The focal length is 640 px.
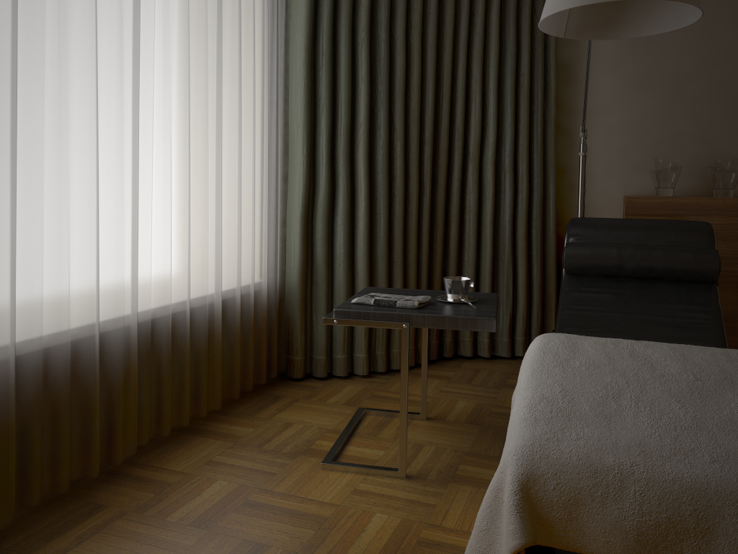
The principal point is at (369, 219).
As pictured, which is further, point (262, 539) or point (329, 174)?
point (329, 174)

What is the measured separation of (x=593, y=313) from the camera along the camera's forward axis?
2.43 meters

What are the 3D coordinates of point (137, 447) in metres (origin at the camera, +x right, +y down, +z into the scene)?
(-0.80, 0.79, 2.20)

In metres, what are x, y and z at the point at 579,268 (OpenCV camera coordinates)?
(0.84, 0.20, 2.56)

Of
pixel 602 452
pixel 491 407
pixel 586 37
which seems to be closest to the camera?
pixel 602 452

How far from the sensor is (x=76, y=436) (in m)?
1.87

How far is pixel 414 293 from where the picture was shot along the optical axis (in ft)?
7.80

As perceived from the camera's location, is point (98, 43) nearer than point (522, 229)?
Yes

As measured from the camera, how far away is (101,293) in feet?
6.40

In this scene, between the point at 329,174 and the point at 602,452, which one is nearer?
the point at 602,452

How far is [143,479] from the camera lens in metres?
1.96

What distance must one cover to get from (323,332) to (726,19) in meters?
2.67

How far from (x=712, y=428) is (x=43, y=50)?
185 cm

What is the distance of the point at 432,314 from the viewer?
1995 millimetres

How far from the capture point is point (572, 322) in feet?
7.88

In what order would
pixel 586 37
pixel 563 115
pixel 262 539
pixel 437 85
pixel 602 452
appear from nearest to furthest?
1. pixel 602 452
2. pixel 262 539
3. pixel 586 37
4. pixel 437 85
5. pixel 563 115

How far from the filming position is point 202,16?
2334mm

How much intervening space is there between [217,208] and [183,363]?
1.93ft

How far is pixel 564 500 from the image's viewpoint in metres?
1.29

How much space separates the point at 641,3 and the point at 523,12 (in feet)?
4.76

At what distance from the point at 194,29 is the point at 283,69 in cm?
66

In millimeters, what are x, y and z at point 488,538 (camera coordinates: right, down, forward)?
(258, 684, 1367)

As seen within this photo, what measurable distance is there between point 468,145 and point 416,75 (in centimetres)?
48
